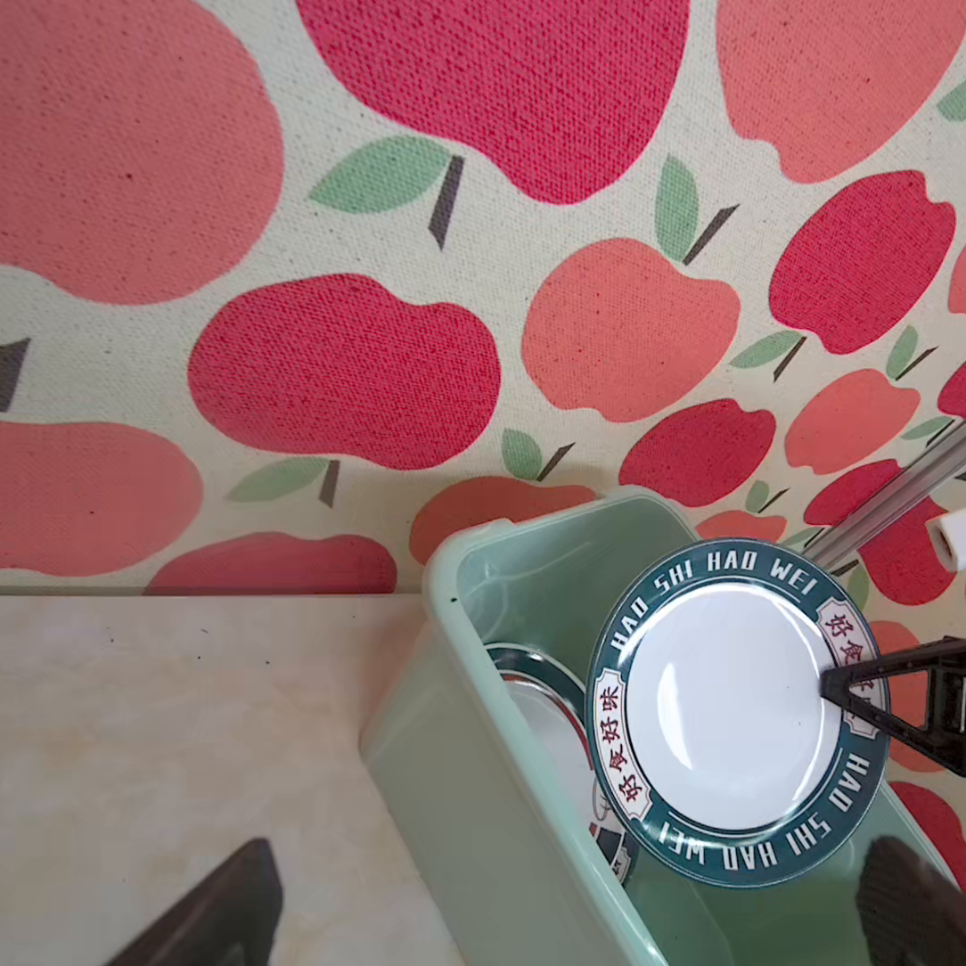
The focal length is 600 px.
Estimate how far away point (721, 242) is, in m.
0.41
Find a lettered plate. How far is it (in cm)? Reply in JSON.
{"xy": [737, 766], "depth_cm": 35.1}
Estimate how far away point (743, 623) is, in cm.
36.1
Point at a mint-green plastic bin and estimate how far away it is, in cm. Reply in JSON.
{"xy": [695, 941], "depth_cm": 49.0}
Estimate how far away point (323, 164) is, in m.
0.28
